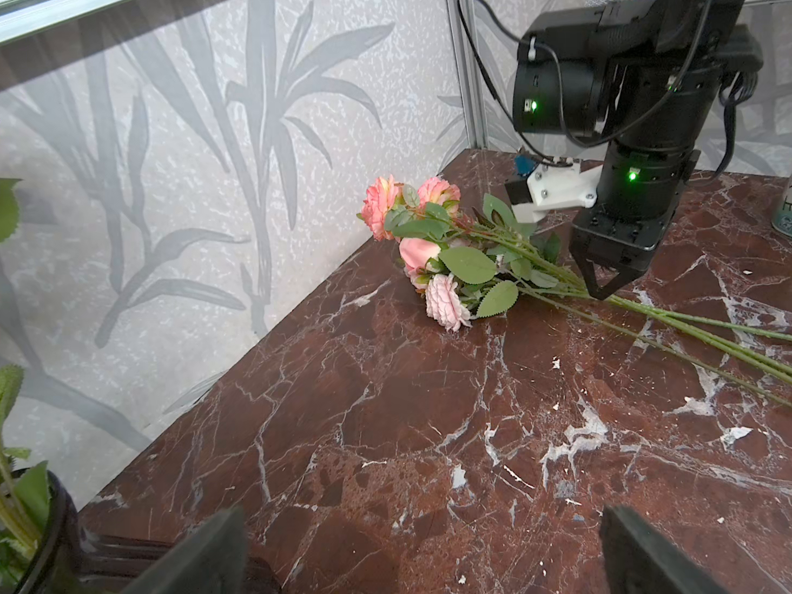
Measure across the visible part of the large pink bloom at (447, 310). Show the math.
Actual size ≈ 6.9 cm
Endpoints: (433, 277), (456, 330)
Size in the image = √((456 − 433)² + (330 − 277)²) = 58 px
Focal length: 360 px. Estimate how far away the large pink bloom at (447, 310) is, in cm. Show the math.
Depth = focal length × actual size / size in the image = 360 × 6.9 / 58 = 42.8 cm
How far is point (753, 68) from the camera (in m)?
0.22
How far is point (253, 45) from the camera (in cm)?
46.2
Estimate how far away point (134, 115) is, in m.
0.40
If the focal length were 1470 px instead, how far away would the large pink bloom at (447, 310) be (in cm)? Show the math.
Depth = focal length × actual size / size in the image = 1470 × 6.9 / 58 = 174.9 cm
